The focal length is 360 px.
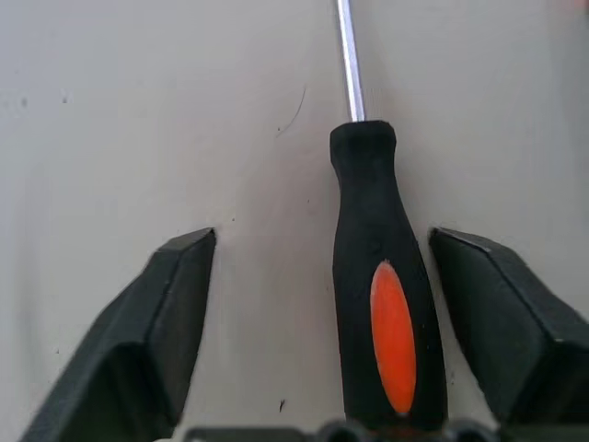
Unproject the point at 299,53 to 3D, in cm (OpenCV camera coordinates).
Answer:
(0.2, -5.4, 11.6)

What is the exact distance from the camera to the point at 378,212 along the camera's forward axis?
8.9 cm

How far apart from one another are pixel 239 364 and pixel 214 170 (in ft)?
0.184

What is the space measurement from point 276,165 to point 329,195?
0.72 inches

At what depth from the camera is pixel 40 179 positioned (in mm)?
116

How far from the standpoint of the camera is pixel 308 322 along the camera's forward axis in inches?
3.90

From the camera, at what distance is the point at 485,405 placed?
91 mm

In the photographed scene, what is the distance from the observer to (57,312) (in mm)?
107

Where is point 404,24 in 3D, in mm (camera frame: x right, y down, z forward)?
(35, -64, 115)

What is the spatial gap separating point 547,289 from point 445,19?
0.092 m

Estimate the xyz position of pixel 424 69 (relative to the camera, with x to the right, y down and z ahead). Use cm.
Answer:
(4.1, -4.8, 11.2)

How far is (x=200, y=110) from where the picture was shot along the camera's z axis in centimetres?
11.5

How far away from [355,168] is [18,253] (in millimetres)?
105

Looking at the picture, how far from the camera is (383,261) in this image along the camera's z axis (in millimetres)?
84

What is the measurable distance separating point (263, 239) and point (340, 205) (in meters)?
0.025

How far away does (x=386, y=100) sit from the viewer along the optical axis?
0.363 ft

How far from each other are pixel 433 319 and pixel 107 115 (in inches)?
4.51

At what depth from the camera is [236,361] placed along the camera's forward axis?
0.097 metres
